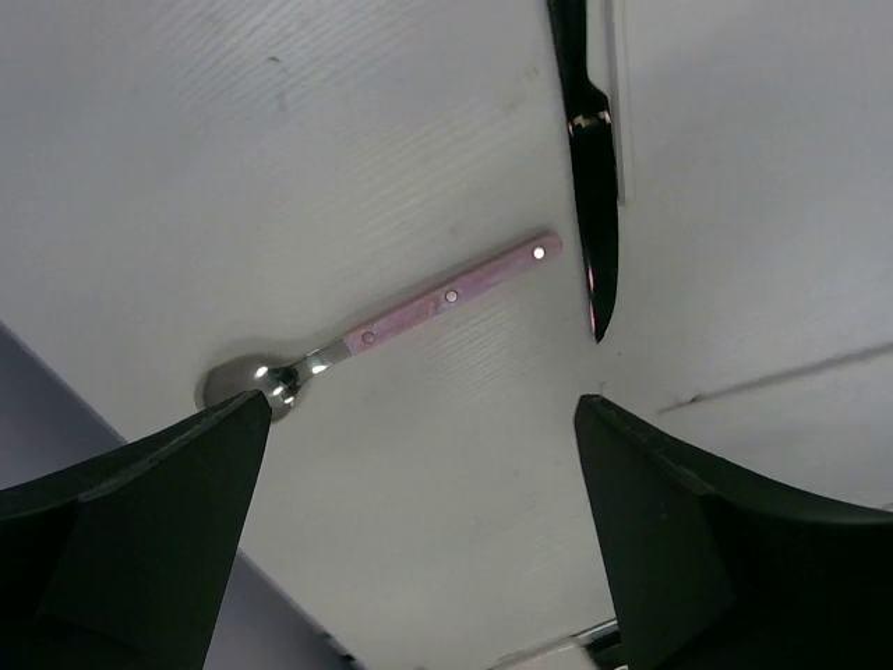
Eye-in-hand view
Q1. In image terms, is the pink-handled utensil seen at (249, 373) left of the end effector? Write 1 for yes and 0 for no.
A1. 1

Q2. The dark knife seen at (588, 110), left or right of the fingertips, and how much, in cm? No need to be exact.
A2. right 7 centimetres

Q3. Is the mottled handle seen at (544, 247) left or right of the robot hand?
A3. right

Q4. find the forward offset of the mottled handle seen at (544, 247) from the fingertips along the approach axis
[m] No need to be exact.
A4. 0.12 metres

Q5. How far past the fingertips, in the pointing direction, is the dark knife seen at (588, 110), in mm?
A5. 143 millimetres

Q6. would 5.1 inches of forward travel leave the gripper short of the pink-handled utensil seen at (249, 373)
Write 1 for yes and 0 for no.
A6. 0

